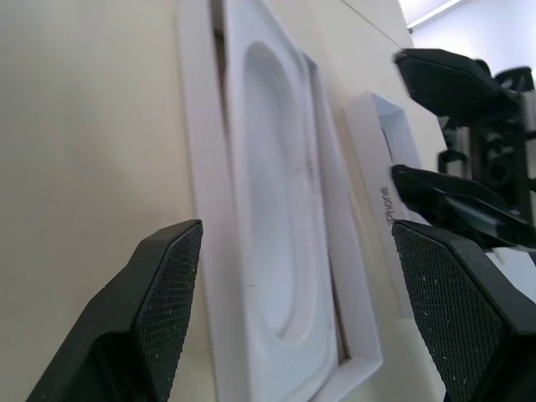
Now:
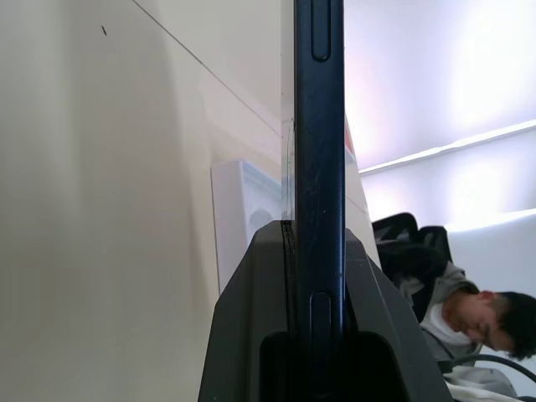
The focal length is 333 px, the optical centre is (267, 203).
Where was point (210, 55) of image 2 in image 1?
out of view
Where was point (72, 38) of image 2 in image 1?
out of view
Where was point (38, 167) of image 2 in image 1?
out of view
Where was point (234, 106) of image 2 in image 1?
out of view
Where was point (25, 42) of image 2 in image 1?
out of view
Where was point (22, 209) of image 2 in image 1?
out of view
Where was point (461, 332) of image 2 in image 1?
out of view
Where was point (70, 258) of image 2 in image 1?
out of view
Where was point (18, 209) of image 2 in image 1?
out of view
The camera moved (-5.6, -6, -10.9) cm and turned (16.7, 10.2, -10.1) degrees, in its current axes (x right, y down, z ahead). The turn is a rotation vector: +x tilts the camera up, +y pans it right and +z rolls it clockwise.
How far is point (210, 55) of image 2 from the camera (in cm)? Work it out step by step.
In image 1: out of view, so can't triangulate
Estimated depth ≈ 25.3 cm
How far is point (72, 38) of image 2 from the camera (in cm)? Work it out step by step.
In image 1: out of view, so can't triangulate
Estimated depth ≈ 13.5 cm
